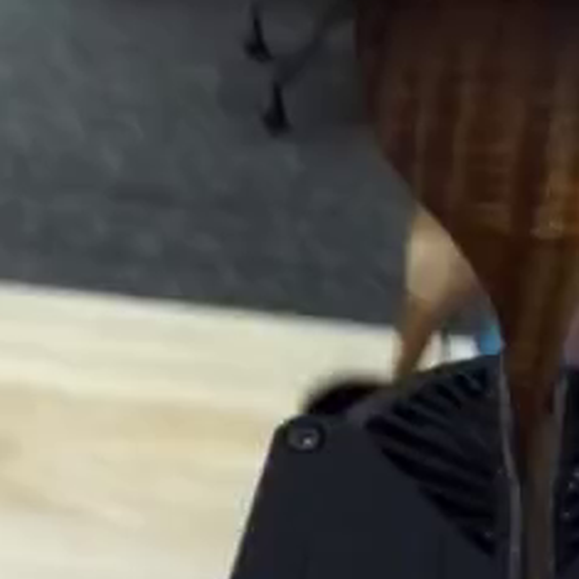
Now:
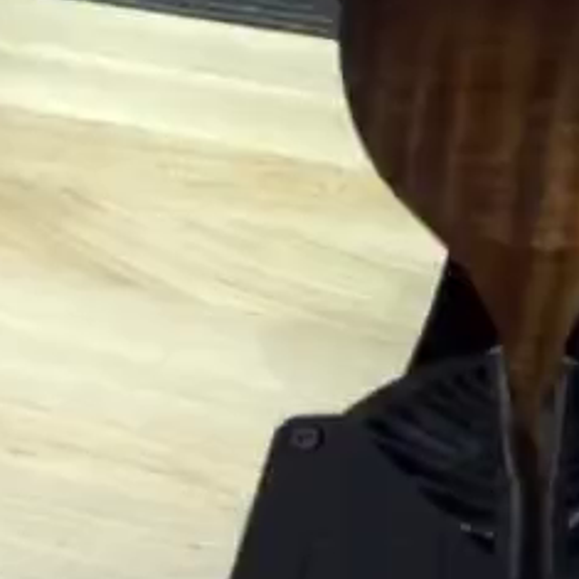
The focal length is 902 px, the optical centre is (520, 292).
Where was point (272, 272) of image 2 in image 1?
[163, 491]
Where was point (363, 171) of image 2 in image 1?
[237, 411]
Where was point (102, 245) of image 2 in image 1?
[25, 479]
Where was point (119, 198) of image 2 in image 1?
[40, 441]
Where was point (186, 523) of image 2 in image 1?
out of view
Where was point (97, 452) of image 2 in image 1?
out of view
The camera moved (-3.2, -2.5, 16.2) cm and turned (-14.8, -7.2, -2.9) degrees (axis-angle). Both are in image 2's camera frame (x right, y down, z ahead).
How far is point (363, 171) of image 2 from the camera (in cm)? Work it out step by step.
Match in image 1: (237, 411)
Lens distortion: small
With the camera's turn undone = (237, 411) rotated by (14.8, 7.2, 2.9) degrees = (358, 165)
Shift in y = 165 - 171 = -6 px, too small to triangulate
Estimated depth: about 45.6 cm
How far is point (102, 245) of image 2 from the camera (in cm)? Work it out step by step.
Match in image 1: (25, 479)
Lens distortion: small
With the camera's turn undone = (25, 479) rotated by (14.8, 7.2, 2.9) degrees = (168, 219)
Shift in x = 168 - 102 = 66 px
Pixels from centre = 168 - 520 = -352 px
Depth = (focal length * move right - pixels from centre * move ahead) / shift = (902 * (-3.2) - (-352) * 16.2) / 66 = (-2886.4 - (-5702.4)) / 66 = 2816 / 66 = 42.7 cm
